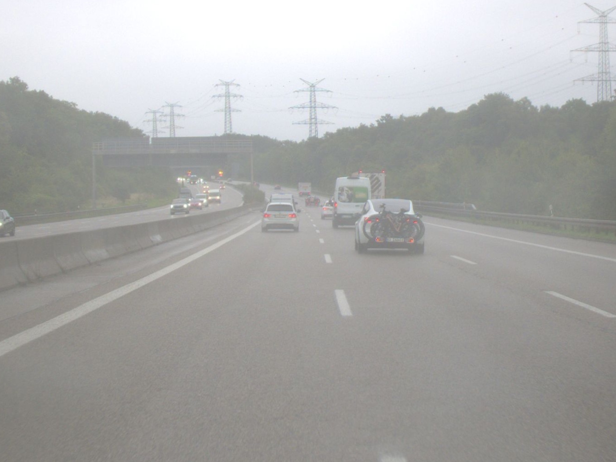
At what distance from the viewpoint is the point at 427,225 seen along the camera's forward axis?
43.1 m

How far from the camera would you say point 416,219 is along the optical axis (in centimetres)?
4350

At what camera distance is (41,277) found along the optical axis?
28.8m

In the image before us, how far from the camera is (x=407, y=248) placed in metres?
42.9
